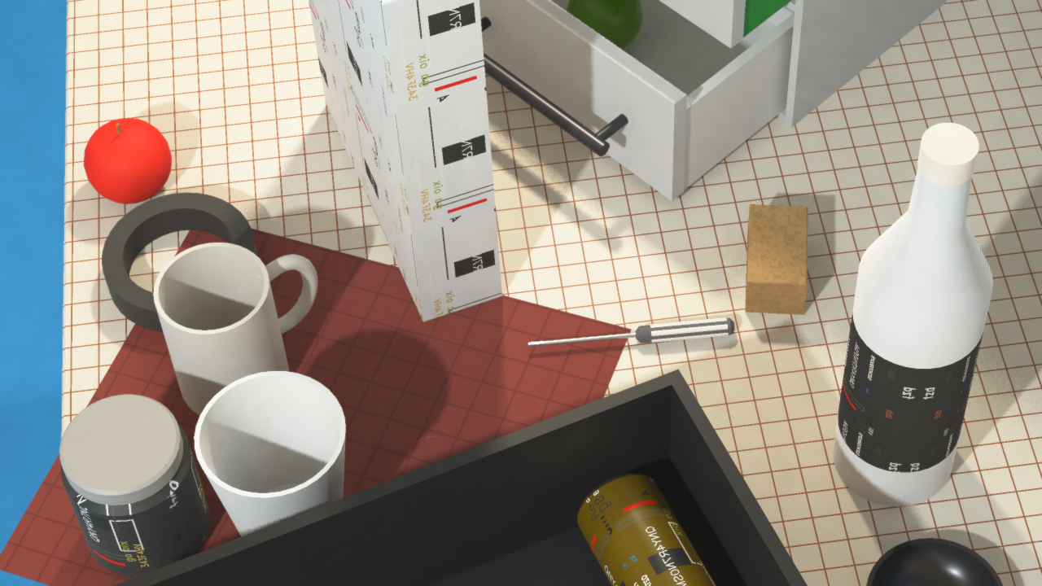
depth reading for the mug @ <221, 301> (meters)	1.4
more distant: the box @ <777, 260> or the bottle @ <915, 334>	box
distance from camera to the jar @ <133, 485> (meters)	1.2
